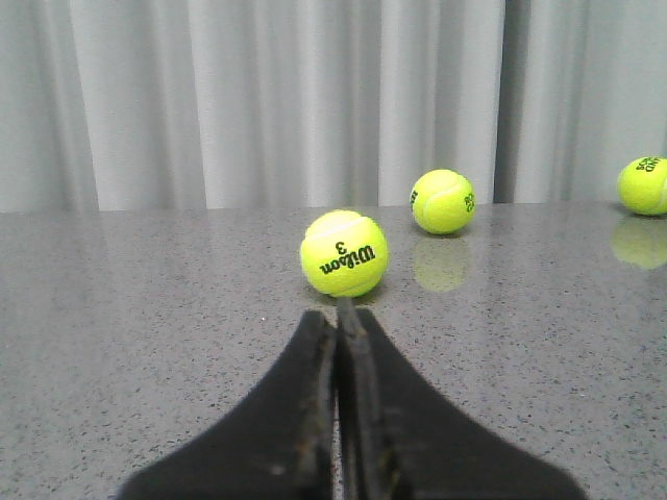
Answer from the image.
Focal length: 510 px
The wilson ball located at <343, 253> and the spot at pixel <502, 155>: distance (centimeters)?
Estimated: 38.7 cm.

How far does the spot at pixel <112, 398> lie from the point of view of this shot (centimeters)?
28.9 cm or so.

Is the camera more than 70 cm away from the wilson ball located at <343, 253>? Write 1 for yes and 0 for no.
0

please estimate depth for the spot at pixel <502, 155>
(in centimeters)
That's 67.4 cm.

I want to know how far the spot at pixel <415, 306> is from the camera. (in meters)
That's 0.386 m.

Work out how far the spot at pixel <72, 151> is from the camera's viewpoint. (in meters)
Estimated at 0.688 m.

